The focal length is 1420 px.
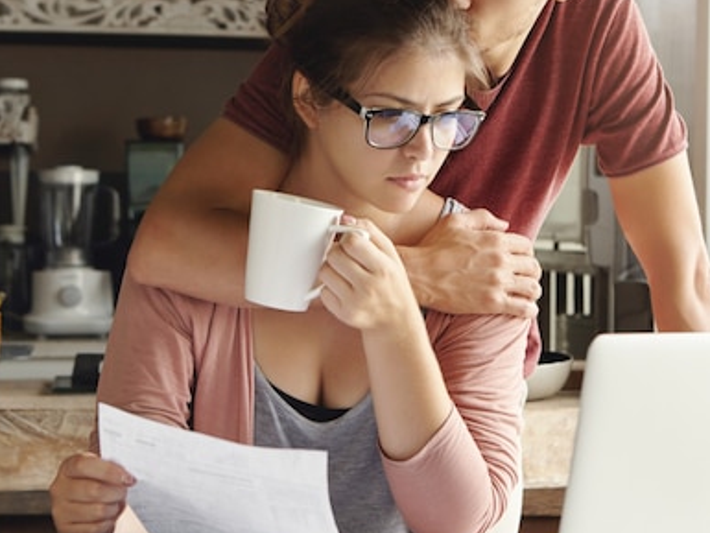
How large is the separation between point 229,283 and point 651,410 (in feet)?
1.64

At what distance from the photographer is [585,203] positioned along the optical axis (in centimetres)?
340

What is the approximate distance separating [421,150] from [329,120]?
0.40 feet

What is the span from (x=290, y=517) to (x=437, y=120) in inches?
15.3

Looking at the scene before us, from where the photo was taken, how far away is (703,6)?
10.3ft

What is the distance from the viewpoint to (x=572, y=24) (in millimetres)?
1639

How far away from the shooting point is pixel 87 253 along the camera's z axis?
3.84m

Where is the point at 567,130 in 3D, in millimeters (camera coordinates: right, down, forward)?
(247, -159, 1648)

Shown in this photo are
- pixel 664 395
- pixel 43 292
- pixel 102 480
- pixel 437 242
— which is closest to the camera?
pixel 664 395

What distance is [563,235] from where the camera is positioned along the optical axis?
338cm

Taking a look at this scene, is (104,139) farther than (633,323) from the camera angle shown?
Yes

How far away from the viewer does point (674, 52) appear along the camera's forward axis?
3.32 m

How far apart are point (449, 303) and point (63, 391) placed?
1051 millimetres

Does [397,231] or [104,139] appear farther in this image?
[104,139]

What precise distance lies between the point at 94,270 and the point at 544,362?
176cm

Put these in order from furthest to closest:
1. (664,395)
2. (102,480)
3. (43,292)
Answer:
(43,292)
(102,480)
(664,395)

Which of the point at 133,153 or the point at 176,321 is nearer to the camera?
the point at 176,321

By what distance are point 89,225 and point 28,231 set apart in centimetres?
30

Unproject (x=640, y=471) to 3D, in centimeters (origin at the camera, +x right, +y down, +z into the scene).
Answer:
(19, 14, 96)

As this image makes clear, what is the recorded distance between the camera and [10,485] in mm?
2038

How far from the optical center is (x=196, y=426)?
1.35 metres

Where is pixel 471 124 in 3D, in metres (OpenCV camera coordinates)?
(0.11, -0.13, 1.30)

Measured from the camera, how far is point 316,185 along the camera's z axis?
4.70 ft
